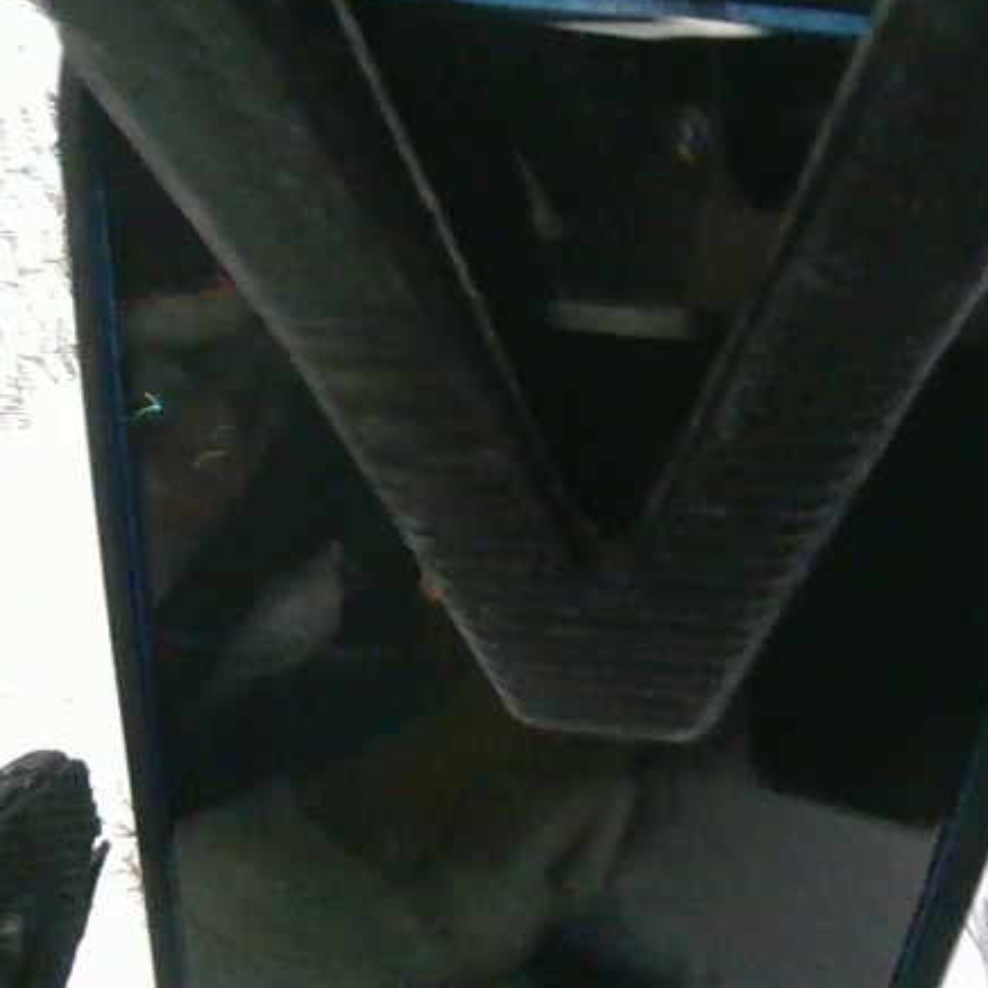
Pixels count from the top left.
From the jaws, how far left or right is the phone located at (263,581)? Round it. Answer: With respect to the gripper tips, the lateral displacement of the phone located at (263,581) is 1 inch left.
